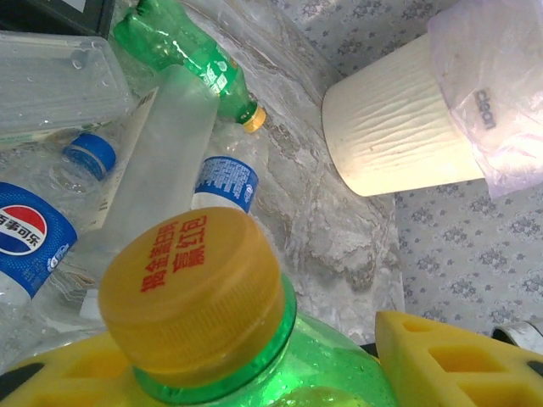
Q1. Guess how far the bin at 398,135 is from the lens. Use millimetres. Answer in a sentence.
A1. Relative to the camera, the bin at 398,135 sits at a depth of 478 millimetres.

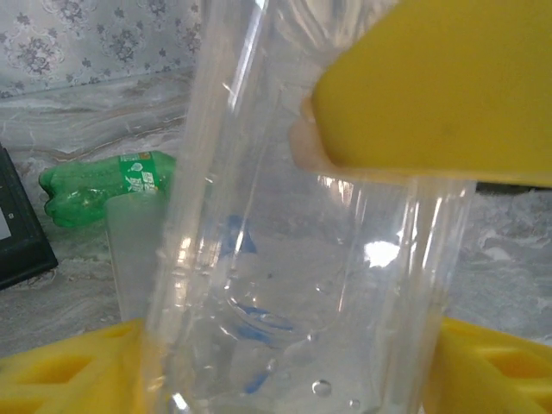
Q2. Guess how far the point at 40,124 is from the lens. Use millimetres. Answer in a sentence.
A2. Relative to the camera, the point at 40,124 sits at a depth of 415 millimetres.

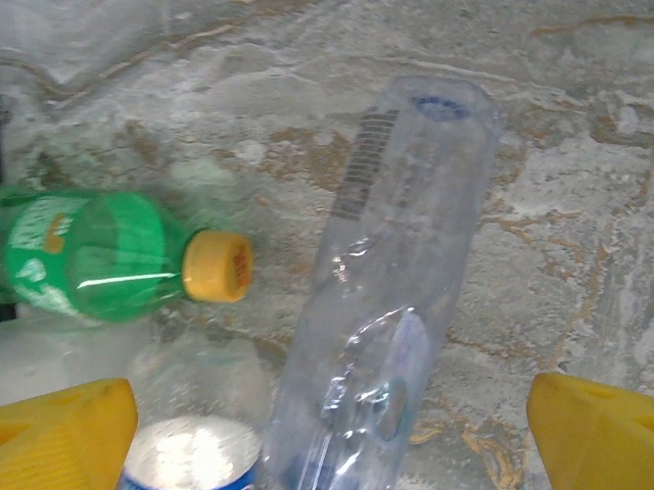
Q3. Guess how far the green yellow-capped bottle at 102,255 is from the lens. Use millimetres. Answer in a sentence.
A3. Relative to the camera, the green yellow-capped bottle at 102,255 sits at a depth of 160 millimetres.

